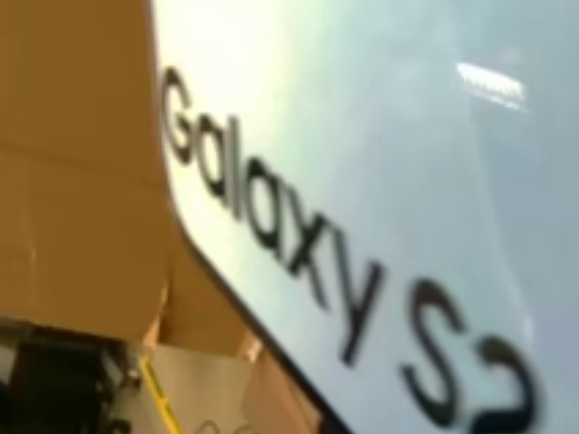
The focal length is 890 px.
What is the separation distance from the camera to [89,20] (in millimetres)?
757

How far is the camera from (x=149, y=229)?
82.6 cm

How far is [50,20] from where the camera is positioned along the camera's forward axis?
0.75 m

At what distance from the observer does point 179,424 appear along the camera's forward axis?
3.10 meters

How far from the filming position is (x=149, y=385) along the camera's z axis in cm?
346.8

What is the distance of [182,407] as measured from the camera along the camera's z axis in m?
3.12

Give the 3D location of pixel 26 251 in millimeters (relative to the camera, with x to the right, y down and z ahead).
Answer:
(-221, 32, 791)

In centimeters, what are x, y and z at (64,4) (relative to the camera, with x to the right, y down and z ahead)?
(-17.3, -16.4, 74.7)

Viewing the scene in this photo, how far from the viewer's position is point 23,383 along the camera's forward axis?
138.96 inches

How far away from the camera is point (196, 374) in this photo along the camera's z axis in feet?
10.15

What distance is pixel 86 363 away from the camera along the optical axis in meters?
3.70

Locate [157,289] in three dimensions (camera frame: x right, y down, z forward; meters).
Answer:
(-0.120, 0.069, 0.847)
